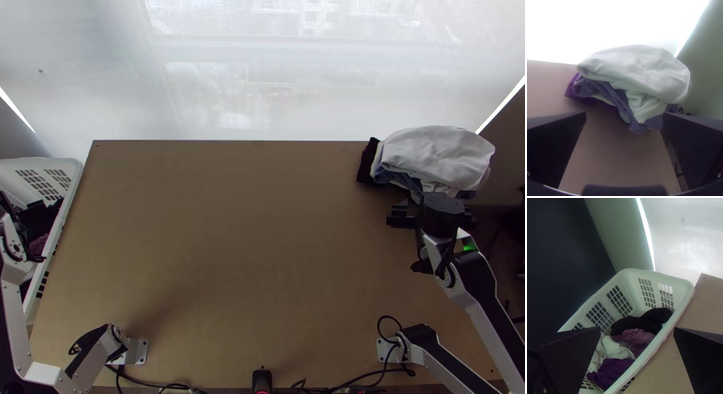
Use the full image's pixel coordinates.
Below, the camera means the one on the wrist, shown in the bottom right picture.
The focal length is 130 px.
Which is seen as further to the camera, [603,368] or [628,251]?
[628,251]

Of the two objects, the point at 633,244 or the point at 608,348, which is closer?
the point at 608,348

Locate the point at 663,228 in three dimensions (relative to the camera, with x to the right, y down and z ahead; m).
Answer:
(0.205, -0.378, 0.603)

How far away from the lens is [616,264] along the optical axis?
1249mm

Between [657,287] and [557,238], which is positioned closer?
[657,287]

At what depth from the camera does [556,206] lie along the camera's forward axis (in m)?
0.69

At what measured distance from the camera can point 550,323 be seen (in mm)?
987

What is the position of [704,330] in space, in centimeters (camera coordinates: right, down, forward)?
(22.4, 9.9, 29.5)

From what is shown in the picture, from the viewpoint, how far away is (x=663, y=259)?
2.518 feet

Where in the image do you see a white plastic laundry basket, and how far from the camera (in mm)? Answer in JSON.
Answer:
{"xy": [685, 303], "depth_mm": 357}

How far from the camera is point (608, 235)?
0.99 metres

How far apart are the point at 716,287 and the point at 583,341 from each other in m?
0.47

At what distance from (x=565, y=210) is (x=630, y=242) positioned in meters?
0.62

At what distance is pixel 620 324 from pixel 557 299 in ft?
2.22

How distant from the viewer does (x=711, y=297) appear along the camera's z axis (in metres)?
0.36

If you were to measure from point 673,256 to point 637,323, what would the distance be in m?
0.45

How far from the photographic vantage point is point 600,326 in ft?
2.13

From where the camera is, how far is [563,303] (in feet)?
3.43
